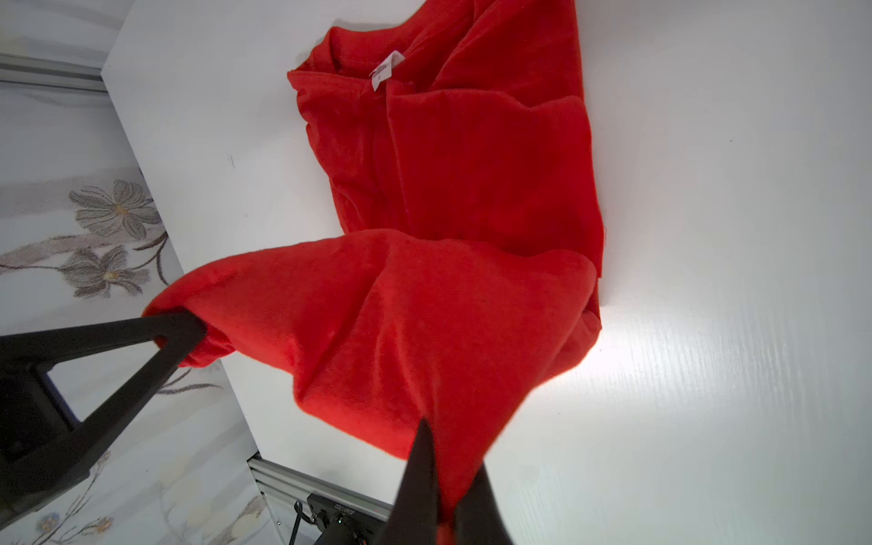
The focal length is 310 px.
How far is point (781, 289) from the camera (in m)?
0.169
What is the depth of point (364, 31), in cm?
24.6
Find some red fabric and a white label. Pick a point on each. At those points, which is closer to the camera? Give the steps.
Red fabric: at (425, 356), depth ~ 9.4 cm
White label: at (379, 74), depth ~ 23.9 cm
Compare the depths: 9.4 < 23.9
Closer: red fabric
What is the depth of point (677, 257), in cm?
18.8
